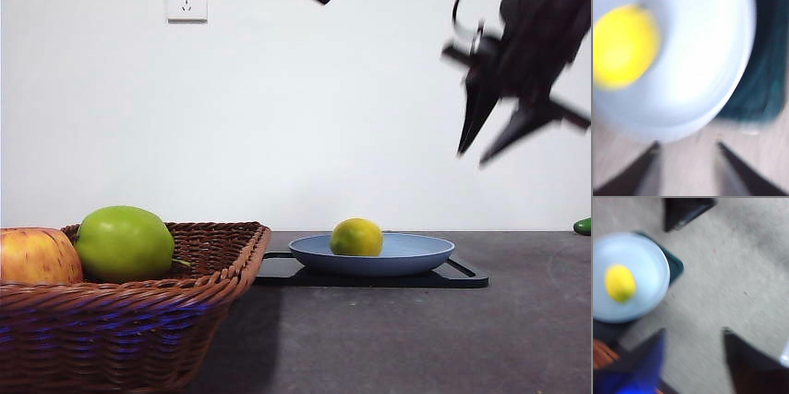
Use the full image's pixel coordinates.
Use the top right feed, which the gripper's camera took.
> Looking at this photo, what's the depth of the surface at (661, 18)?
It's 25.6 centimeters away.
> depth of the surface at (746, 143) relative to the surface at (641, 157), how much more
The surface at (746, 143) is 14.6 centimeters farther back.
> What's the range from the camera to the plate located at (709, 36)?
About 23.9 centimeters.
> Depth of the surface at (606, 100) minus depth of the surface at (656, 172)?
18.3 centimeters farther.
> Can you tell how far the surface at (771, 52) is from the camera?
Approximately 22.6 centimeters.
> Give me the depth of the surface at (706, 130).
It's roughly 27.1 centimeters from the lens.
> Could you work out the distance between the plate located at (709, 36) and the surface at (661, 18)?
Roughly 4.9 centimeters in a straight line.
